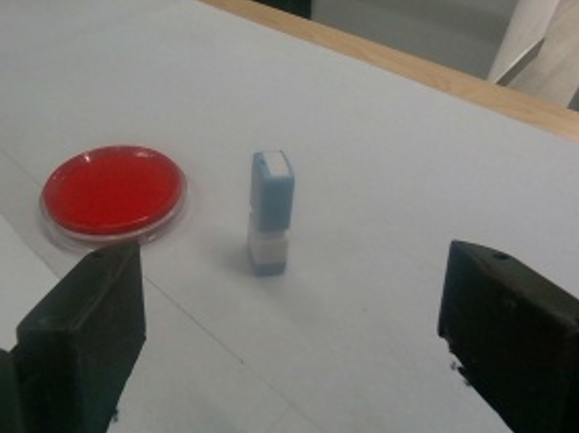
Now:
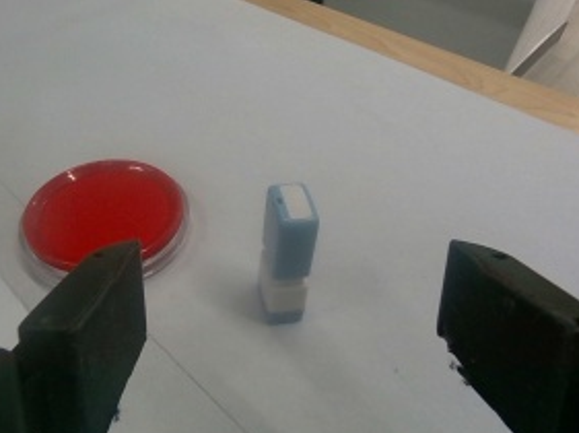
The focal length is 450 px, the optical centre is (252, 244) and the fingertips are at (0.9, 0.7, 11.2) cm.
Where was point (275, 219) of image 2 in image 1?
[258, 178]
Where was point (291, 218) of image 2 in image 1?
[271, 175]
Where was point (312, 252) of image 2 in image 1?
[290, 204]
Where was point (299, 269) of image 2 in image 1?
[280, 221]
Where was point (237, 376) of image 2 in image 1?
[230, 316]
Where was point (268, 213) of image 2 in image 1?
[254, 176]
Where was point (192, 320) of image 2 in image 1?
[191, 274]
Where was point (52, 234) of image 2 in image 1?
[68, 206]
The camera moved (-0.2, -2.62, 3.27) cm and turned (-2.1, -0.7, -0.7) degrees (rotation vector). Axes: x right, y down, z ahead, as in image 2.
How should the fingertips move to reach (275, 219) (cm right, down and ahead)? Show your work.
Match in image 1: (258, 178)
Lens distortion: small
With the camera's turn undone = (258, 178) rotated by (2.1, 0.7, 0.7) degrees = (264, 161)
Disparity in y = 161 - 219 = -58 px
Pixels from centre = 161 - 244 = -83 px
Depth = (focal length * move down - pixels from centre * move ahead) / disparity = (450 * (-2.62) - (-83) * 3.27) / (-58) = (-1179 - (-271.41)) / (-58) = -907.59 / (-58) = 15.6 cm
Right of the camera = (x - centre x) * depth / focal length = (275 - 252) * 15.6 / 450 = 0.8 cm
Down from the camera = (y - centre y) * depth / focal length = (219 - 244) * 15.6 / 450 = -0.9 cm
From the fingertips = (right, down, depth) - fingertips = (0.8, -0.9, 15.6) - (0.9, 0.7, 11.2) = (-0.1, -1.6, 4.4) cm
Would closing now pinch that exact spot? no
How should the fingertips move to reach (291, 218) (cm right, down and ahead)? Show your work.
Match in image 1: (271, 175)
Lens distortion: small
With the camera's turn undone = (271, 175) rotated by (2.1, 0.7, 0.7) degrees = (278, 158)
Disparity in y = 158 - 218 = -60 px
Pixels from centre = 158 - 244 = -86 px
Depth = (focal length * move down - pixels from centre * move ahead) / disparity = (450 * (-2.62) - (-86) * 3.27) / (-60) = (-1179 - (-281.22)) / (-60) = -897.78 / (-60) = 15.0 cm
Right of the camera = (x - centre x) * depth / focal length = (291 - 252) * 15.0 / 450 = 1.3 cm
Down from the camera = (y - centre y) * depth / focal length = (218 - 244) * 15.0 / 450 = -0.9 cm
From the fingertips = (right, down, depth) - fingertips = (1.3, -0.9, 15.0) - (0.9, 0.7, 11.2) = (0.4, -1.6, 3.8) cm
Would closing now pinch that exact spot? no
